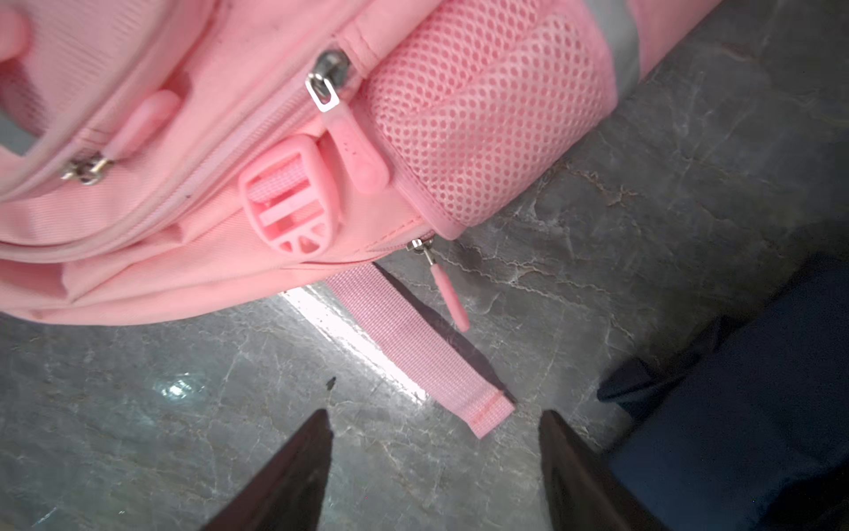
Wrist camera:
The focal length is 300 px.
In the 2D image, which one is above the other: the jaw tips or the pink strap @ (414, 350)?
The pink strap @ (414, 350).
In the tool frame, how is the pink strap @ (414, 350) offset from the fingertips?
Left: 0.8 centimetres / down: 2.0 centimetres / forward: 5.7 centimetres.
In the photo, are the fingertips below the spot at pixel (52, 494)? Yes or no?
No.
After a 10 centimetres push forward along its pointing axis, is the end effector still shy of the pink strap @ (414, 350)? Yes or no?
No.
